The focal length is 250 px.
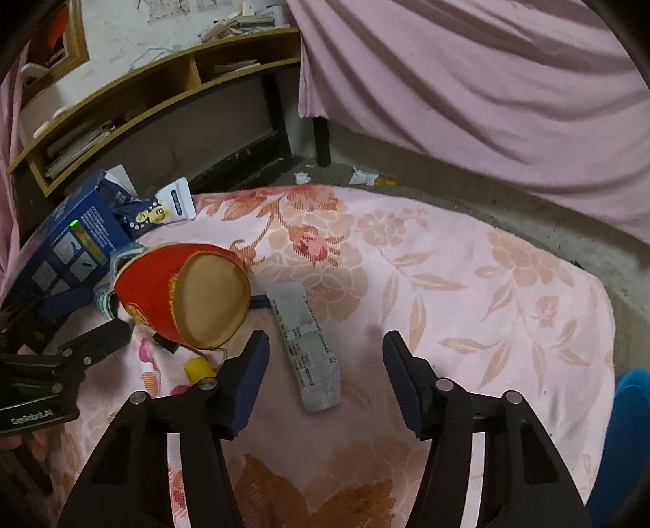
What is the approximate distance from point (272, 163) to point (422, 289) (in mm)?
1312

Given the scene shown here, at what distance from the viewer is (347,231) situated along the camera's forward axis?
173 mm

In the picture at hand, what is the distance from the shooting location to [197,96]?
0.536 meters

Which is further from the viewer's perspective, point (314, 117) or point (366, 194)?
point (314, 117)

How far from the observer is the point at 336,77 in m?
0.700

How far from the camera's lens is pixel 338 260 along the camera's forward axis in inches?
6.40

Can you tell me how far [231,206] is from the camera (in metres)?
0.214

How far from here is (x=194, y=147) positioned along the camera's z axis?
0.915m

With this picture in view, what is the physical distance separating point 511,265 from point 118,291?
0.834 ft

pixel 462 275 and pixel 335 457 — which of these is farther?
pixel 462 275

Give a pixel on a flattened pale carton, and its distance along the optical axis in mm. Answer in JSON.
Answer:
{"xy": [307, 345], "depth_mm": 124}

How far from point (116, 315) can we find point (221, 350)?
0.096 meters

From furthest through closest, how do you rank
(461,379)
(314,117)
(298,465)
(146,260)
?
(314,117) → (146,260) → (461,379) → (298,465)

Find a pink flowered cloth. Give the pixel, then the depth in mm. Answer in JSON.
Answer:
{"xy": [467, 260], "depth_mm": 142}

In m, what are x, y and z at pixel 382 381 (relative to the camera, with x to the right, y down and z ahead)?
(0.031, 0.056, 0.115)

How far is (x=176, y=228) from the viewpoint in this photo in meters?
0.211

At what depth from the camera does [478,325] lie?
12.0 cm

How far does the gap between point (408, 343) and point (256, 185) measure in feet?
3.865

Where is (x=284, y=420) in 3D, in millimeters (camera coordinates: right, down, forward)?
(-17, 69, 100)
